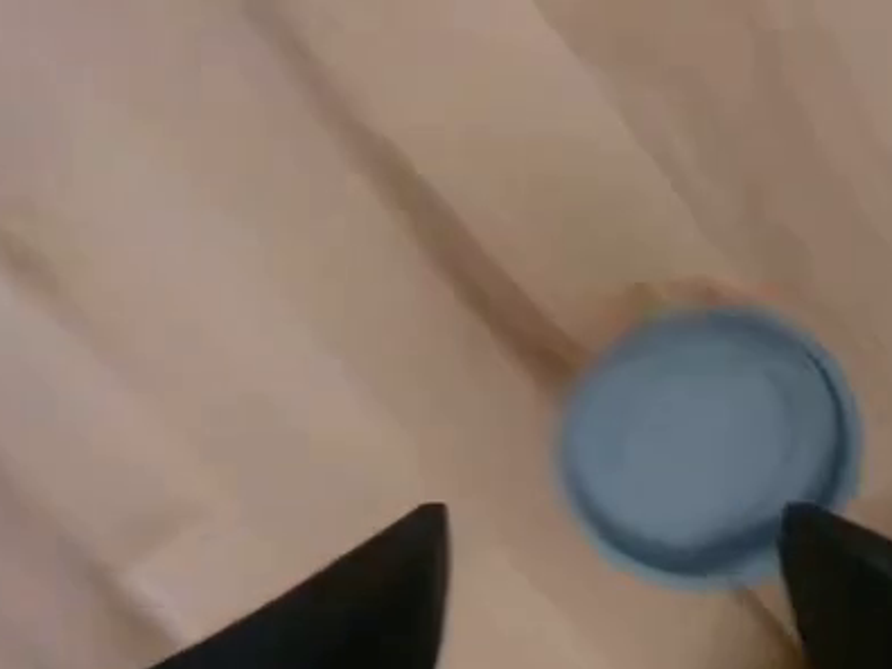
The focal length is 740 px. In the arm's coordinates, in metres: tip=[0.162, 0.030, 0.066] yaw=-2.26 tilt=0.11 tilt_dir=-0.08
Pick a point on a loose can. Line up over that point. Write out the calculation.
Loose can: at (710, 446)
Where the gripper would land: (619, 425)
Gap right in the picture ≈ 0.020 m
Gap up in the picture ≈ -0.005 m
Picture right, in the arm's axes = (cos(yaw), sin(yaw)) = (cos(-2.26), sin(-2.26)) = (-0.636, -0.772)
Picture up, in the arm's axes = (-sin(yaw), cos(yaw)) = (0.772, -0.636)
Move = gap right · picture right + gap up · picture up = 0.020 · (-0.636, -0.772) + (-0.005) · (0.772, -0.636) = (-0.017, -0.012) m
Target = tip + move = (0.162, 0.030) + (-0.017, -0.012) = (0.145, 0.018) m
Length of the move = √((-0.017)² + (-0.012)²) = 0.021 m
Lined up already (within 0.02 m)? 0.021 ≥ 0.02, so no
